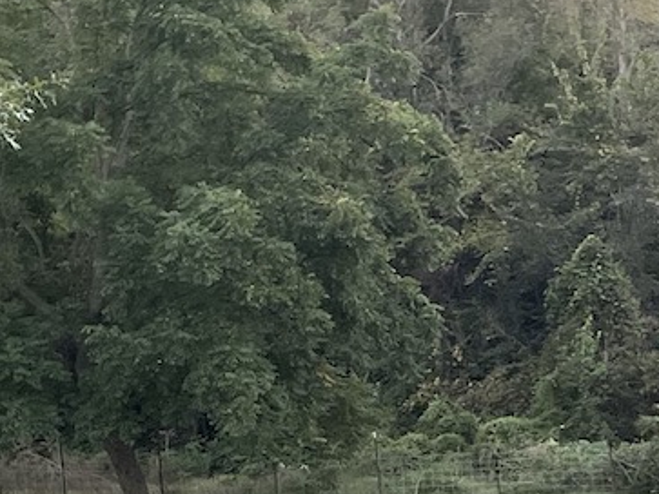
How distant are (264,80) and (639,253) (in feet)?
46.6

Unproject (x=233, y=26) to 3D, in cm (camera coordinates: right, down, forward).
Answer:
(-151, -357, 2691)

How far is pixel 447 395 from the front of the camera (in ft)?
125

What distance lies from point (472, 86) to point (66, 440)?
1881cm

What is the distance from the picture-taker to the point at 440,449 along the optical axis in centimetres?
3261

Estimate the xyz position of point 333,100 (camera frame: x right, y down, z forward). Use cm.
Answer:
(11, -249, 2816)

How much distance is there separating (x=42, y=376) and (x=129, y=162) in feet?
13.0

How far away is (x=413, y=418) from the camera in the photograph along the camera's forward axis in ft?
120

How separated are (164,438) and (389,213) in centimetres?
651

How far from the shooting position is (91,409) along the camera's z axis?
26.2 metres

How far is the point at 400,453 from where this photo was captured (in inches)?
1182

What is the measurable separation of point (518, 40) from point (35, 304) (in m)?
18.0

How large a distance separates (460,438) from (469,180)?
6.86 meters

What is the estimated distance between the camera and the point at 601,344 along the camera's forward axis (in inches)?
1439

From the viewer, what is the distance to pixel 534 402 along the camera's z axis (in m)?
35.7

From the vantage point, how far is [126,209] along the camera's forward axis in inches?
1050

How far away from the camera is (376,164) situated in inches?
1280

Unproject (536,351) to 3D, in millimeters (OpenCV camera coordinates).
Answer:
(4980, 2493, 38826)
